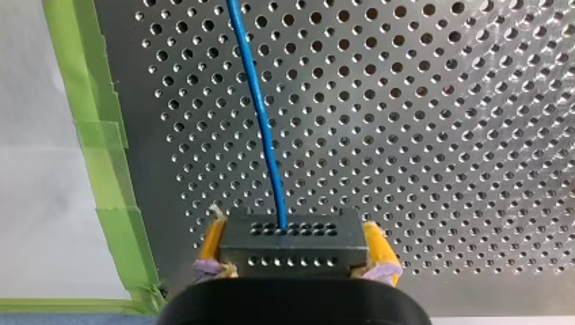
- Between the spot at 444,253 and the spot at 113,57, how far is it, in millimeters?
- Best guess: 346 mm.
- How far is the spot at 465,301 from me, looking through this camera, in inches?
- About 17 in.
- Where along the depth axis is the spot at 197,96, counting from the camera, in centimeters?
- It's 33 cm away.
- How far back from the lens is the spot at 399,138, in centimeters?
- 34 cm from the camera.
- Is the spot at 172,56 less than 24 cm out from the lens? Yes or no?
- No.
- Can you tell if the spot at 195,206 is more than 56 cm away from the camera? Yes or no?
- No.
